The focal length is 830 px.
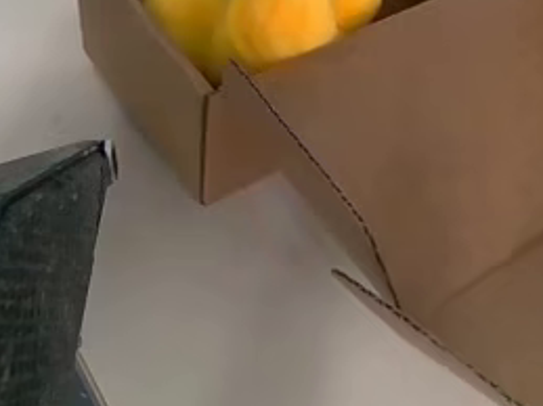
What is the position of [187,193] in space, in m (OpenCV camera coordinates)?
(-0.029, -0.004, 0.295)

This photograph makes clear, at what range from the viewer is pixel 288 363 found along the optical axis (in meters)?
0.262

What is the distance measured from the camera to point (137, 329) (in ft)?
0.869

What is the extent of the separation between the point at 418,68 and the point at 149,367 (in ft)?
0.409

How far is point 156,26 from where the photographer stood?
0.263m

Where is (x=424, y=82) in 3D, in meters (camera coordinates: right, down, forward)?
(0.050, -0.039, 0.264)

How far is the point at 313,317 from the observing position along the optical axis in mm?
272

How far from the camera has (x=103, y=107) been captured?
0.318m

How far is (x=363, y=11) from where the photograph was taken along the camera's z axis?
0.289 metres

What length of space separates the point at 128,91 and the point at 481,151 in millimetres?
129

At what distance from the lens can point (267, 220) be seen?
290 mm

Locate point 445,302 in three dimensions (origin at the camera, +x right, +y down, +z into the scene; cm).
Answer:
(4.9, 2.8, 23.3)

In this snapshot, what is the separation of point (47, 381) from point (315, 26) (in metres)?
0.199

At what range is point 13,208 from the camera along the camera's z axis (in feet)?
0.253

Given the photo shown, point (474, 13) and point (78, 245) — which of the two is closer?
point (78, 245)

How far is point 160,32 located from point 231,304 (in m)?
0.089

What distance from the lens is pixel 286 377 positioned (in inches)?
10.23

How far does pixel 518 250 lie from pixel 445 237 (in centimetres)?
2.4

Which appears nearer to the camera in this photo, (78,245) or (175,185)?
(78,245)

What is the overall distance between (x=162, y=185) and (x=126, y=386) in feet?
0.239
